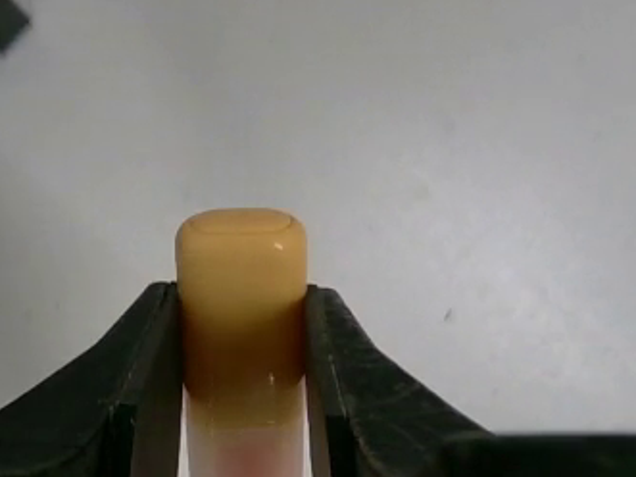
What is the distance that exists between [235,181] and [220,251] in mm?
185

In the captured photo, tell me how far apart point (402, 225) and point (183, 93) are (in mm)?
107

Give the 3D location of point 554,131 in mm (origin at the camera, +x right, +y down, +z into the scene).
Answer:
(101, -46, 327)

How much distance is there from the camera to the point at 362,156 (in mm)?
317

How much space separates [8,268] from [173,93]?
0.098 meters

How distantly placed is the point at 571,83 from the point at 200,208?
0.168 m

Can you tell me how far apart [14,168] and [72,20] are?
2.55 inches

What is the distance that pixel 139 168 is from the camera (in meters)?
0.305

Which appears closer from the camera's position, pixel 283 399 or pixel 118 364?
pixel 118 364

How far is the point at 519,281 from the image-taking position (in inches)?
12.87

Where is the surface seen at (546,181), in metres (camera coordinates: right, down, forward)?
(0.098, -0.024, 0.327)

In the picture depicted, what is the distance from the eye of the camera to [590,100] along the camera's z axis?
0.328 meters

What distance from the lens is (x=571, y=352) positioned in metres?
0.331

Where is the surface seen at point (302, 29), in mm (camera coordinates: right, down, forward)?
(-7, -87, 312)

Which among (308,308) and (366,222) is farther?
(366,222)

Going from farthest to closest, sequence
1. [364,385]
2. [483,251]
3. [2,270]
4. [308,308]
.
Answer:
[483,251] → [2,270] → [308,308] → [364,385]

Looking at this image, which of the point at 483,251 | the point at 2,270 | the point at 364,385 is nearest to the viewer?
the point at 364,385

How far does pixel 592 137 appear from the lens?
0.329 metres

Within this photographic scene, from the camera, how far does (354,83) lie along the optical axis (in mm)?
315

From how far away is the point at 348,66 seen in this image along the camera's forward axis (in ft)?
1.033

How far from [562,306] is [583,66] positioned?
0.104 metres

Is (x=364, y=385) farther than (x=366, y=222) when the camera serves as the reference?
No

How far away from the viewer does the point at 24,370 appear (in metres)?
0.302
